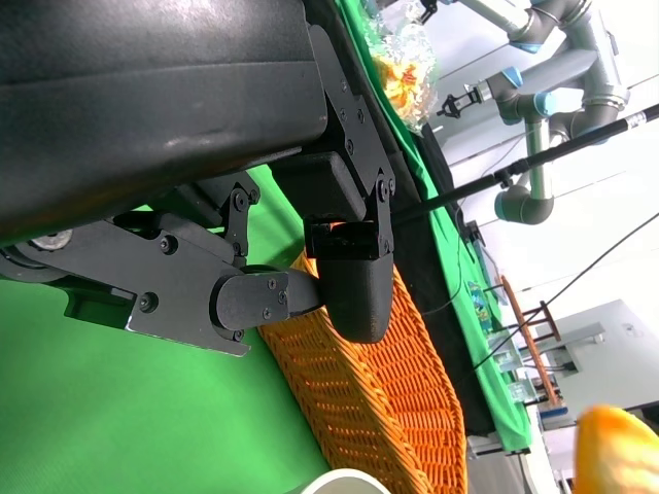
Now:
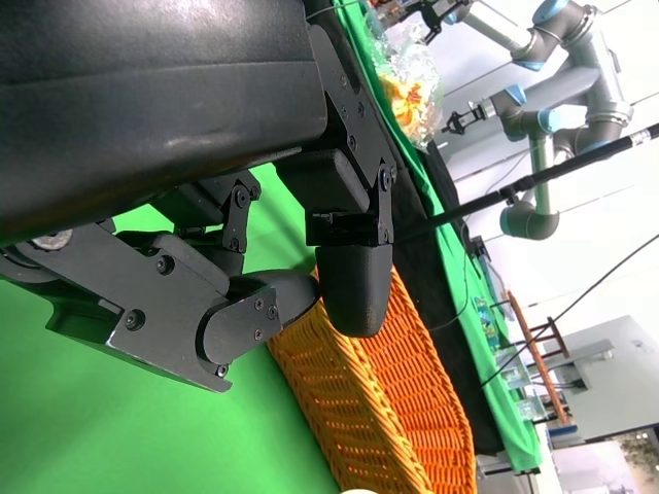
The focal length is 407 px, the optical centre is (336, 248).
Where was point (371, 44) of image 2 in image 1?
[365, 24]
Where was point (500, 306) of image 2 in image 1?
[494, 290]
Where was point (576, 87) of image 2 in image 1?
[573, 70]
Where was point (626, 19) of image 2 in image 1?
out of view
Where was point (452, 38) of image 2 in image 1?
[449, 18]
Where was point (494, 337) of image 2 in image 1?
[487, 320]
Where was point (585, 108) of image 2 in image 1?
[581, 91]
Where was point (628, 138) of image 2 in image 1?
[624, 120]
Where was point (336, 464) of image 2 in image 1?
[326, 445]
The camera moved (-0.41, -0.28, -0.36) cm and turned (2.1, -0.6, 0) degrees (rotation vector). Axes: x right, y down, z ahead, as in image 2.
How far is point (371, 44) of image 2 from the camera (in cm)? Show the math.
In image 1: (365, 24)
Lens distortion: small
Corrected for the turn = (365, 24) rotated by (-2.1, 0.6, 0) degrees = (369, 43)
Parallax in x = 369 - 371 = -2 px, too small to triangulate
Depth by eye ≈ 87.8 cm
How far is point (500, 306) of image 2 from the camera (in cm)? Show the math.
In image 1: (494, 290)
Lens distortion: small
Corrected for the turn = (494, 290) rotated by (-2.1, 0.6, 0) degrees = (500, 305)
Parallax in y = 305 - 306 = -1 px, too small to triangulate
Depth by eye ≈ 144.7 cm
